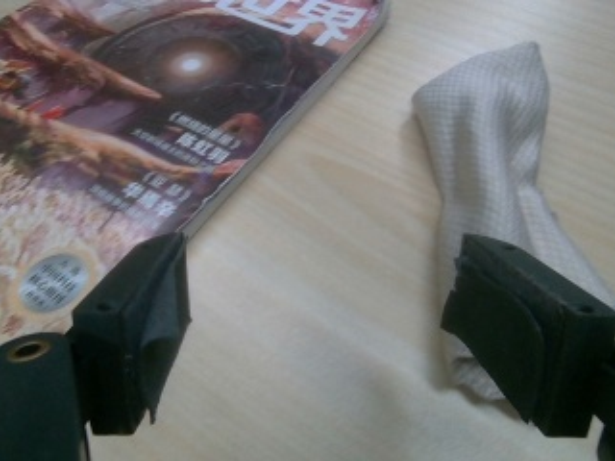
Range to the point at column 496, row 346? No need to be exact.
I'd estimate 8 cm.
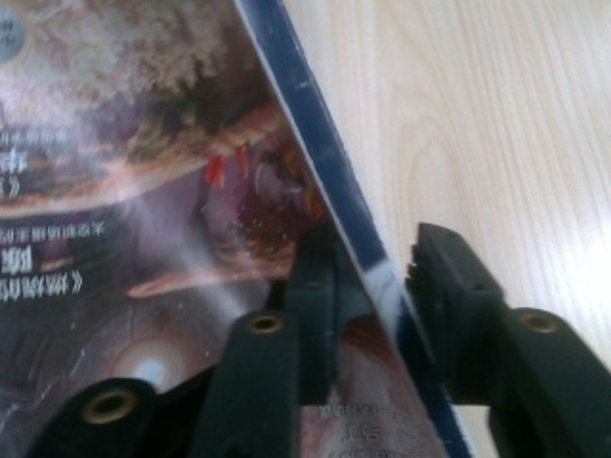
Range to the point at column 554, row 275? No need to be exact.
I'd estimate 20 cm.
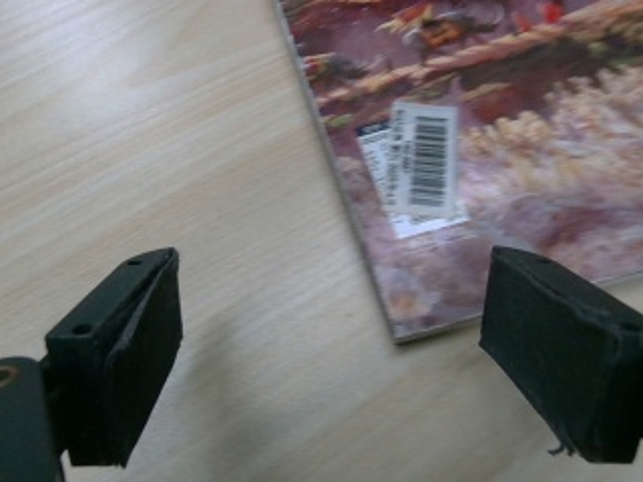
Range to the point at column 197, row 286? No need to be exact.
I'd estimate 12 cm.
